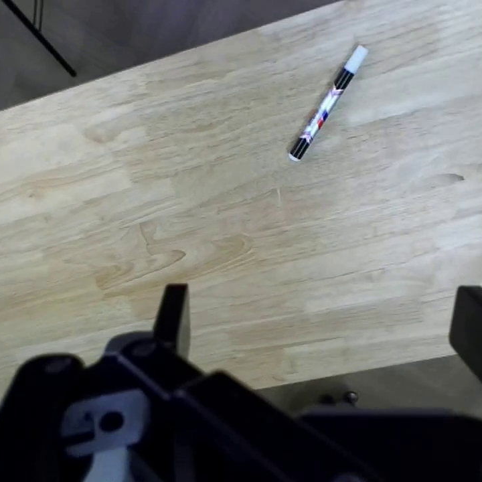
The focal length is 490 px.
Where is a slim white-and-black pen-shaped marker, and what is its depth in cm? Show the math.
Position in the image: (298, 149)
Edge pixels: (292, 160), (364, 47)
Apparent size = √((364 − 292)² + (160 − 47)²) = 134 px
Actual size ≈ 14.7 cm
Distance = focal length × actual size / apparent size = 490 × 14.7 / 134 = 53.8 cm
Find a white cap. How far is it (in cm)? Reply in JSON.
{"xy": [361, 51], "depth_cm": 54.2}
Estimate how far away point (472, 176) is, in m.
0.607
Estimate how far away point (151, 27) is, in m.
1.203
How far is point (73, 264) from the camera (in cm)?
71.3
